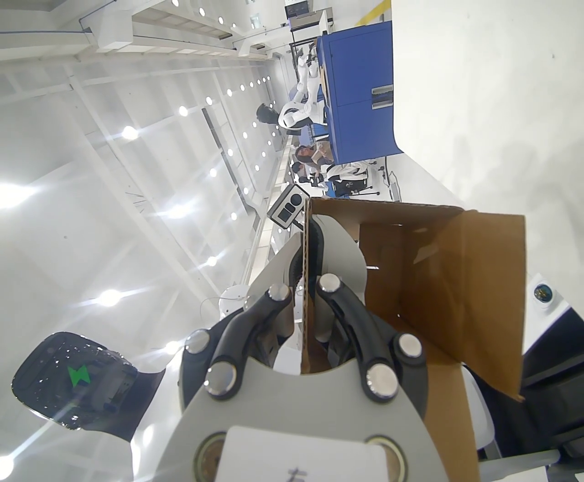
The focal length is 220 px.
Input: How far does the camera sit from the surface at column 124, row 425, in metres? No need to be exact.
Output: 0.39
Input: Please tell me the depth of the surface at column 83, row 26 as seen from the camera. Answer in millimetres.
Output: 3010
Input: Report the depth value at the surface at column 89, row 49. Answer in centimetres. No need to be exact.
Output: 315
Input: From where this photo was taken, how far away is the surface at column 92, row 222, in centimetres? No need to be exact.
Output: 325
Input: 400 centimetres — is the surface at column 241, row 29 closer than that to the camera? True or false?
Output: false
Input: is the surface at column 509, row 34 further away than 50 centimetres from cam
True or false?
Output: false
